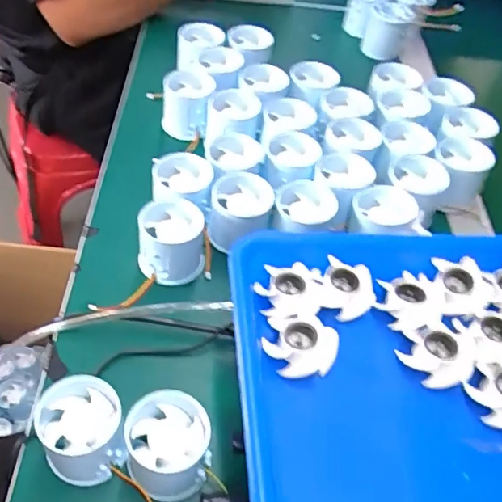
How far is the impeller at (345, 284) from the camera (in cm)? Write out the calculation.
Edges: (338, 259), (338, 320)
Physical span ≈ 4.2 cm
Apparent span = 320 - 259 = 61 px
Focal length ≈ 520 px
Distance = focal length * physical span / apparent span = 520 * 4.2 / 61 = 35.8 cm
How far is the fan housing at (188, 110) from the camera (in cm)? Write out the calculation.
Edges: (188, 70), (188, 142)
Physical span ≈ 7.8 cm
Apparent span = 142 - 70 = 72 px
Distance = focal length * physical span / apparent span = 520 * 7.8 / 72 = 56.3 cm
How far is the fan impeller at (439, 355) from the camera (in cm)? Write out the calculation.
Edges: (394, 352), (474, 352)
Physical span ≈ 5.0 cm
Apparent span = 474 - 394 = 80 px
Distance = focal length * physical span / apparent span = 520 * 5.0 / 80 = 32.5 cm
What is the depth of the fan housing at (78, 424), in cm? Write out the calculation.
Edges: (78, 374), (78, 486)
Physical span ≈ 7.3 cm
Apparent span = 486 - 374 = 112 px
Distance = focal length * physical span / apparent span = 520 * 7.3 / 112 = 33.9 cm
